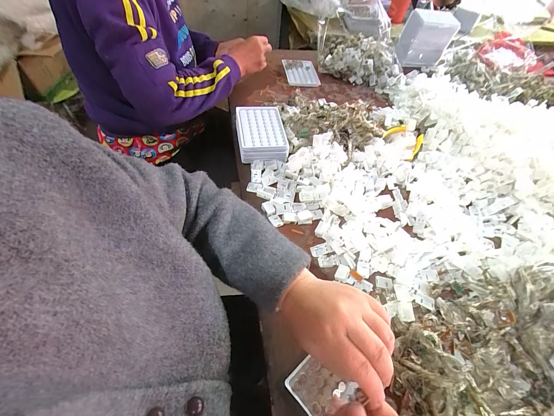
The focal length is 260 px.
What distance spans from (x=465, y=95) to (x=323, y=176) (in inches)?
21.15

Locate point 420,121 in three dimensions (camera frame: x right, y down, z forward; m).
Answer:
(0.361, -0.216, 0.662)

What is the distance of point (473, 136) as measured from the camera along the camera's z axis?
638 millimetres

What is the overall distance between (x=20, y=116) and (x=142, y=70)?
13.75 inches

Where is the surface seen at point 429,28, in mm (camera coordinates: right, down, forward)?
(489, -572, 846)

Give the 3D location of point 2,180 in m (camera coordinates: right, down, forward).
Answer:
(-0.168, -0.017, 0.161)

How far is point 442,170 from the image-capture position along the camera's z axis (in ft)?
1.912

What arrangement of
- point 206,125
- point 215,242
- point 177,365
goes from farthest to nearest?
point 206,125 → point 215,242 → point 177,365

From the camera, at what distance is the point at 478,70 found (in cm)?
85.9

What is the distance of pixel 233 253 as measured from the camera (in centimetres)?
30.8

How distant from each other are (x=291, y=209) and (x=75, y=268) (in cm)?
35.1

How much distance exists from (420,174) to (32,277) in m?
0.634

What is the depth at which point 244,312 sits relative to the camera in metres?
0.675

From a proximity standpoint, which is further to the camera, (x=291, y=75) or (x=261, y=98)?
(x=291, y=75)

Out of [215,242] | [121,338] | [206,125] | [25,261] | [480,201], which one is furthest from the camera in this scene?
[206,125]

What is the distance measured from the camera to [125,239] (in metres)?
0.221

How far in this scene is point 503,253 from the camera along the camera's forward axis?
482 mm

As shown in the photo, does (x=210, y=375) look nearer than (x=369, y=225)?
Yes

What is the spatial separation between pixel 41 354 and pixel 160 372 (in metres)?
0.094

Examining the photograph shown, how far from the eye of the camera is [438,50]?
0.916 m

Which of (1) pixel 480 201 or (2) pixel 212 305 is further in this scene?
(1) pixel 480 201

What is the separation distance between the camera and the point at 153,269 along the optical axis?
237mm

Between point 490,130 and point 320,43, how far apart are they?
594mm
